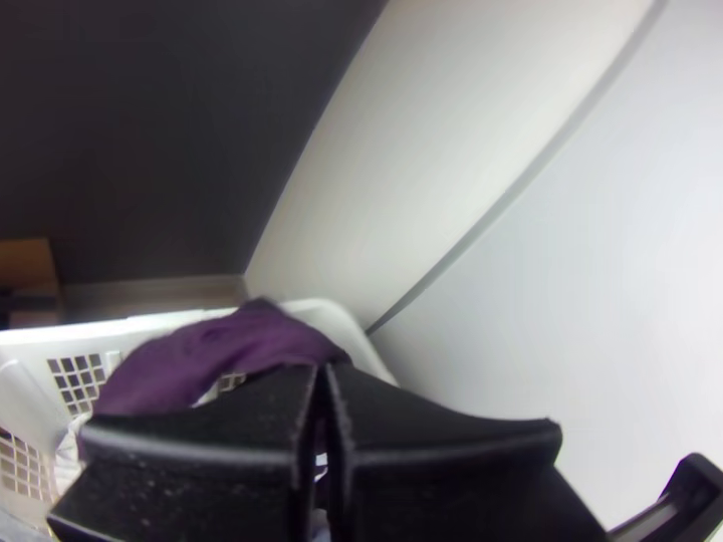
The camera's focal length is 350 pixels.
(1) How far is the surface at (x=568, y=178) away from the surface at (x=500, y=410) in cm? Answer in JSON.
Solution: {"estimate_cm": 39.8}
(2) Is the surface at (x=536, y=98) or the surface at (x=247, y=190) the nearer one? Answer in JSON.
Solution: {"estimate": "surface at (x=536, y=98)"}
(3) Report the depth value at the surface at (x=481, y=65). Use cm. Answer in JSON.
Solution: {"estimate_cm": 53.7}
